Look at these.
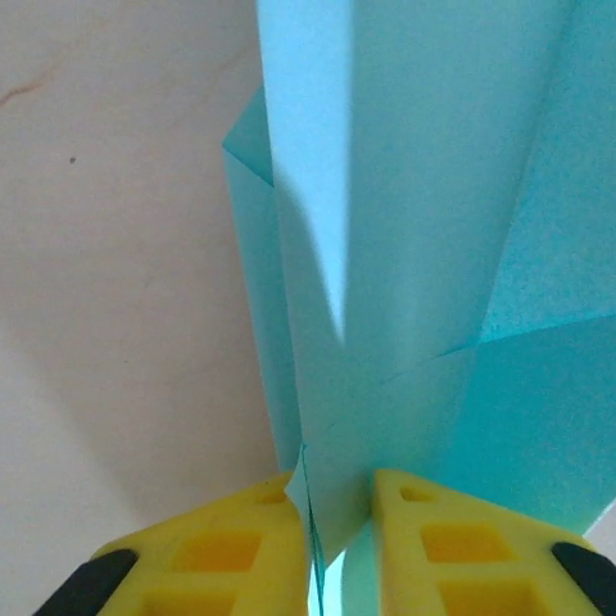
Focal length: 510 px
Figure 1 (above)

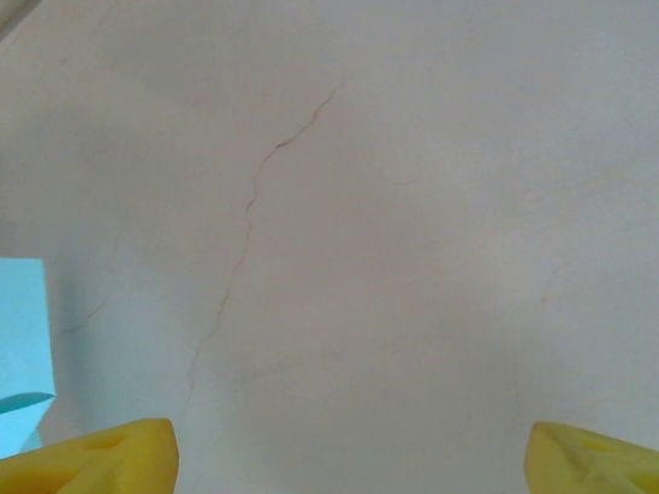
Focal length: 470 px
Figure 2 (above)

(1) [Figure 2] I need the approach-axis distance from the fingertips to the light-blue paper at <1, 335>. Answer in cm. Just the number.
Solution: 17.7
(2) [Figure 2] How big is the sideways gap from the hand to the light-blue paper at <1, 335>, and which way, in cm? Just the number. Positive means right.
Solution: -22.1
